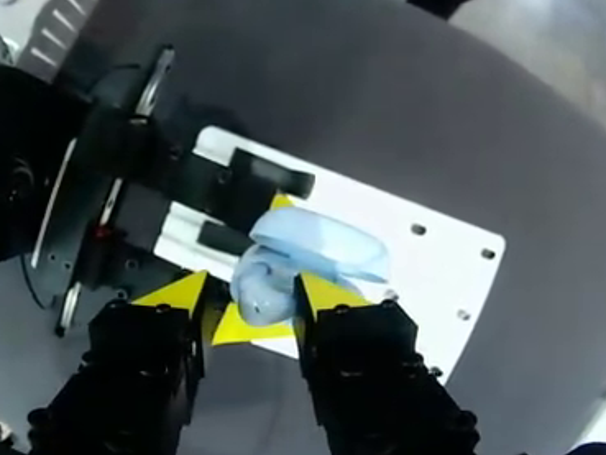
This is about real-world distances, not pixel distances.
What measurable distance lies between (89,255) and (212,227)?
0.448 ft

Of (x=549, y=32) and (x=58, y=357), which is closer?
(x=58, y=357)

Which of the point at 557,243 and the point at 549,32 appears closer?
the point at 557,243

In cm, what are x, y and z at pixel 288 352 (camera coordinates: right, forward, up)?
(-1.1, 29.1, -11.0)

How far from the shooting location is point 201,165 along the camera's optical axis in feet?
0.402

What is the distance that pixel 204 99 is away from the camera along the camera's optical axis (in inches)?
10.57

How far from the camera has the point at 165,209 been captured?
0.900 feet

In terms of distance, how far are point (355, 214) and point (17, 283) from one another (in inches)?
13.40

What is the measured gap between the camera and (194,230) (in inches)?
10.77

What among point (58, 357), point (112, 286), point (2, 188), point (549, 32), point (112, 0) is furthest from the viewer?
point (549, 32)

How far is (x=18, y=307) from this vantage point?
0.271 m

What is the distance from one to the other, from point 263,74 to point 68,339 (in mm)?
317

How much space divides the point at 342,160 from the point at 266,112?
0.242 feet

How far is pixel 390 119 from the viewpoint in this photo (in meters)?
0.281

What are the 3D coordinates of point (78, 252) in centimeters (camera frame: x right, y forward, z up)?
(-8.2, 11.0, -1.3)

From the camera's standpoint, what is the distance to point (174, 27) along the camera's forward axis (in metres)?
0.259

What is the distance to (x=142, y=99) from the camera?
11.6 centimetres

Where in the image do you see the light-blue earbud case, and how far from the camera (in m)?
(321, 243), 0.107 m
